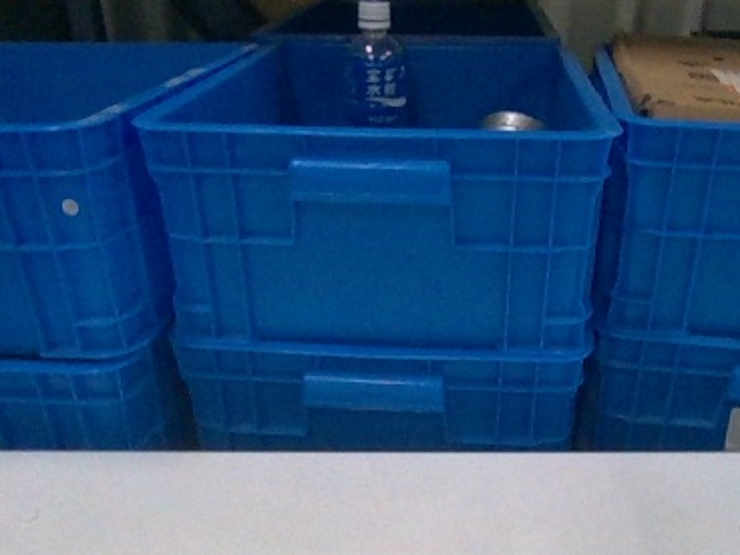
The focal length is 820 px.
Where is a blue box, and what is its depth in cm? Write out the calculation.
Location: (437, 230)
Endpoints: (163, 194), (597, 198)
Size in pixels = √((597 - 163)² + (198 - 194)²) = 434 px
Real size ≈ 28.9 cm
Distance = focal length × real size / size in pixels = 820 × 28.9 / 434 = 54.6 cm
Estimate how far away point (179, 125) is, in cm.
52.1
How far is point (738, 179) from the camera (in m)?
0.55
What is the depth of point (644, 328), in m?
0.62
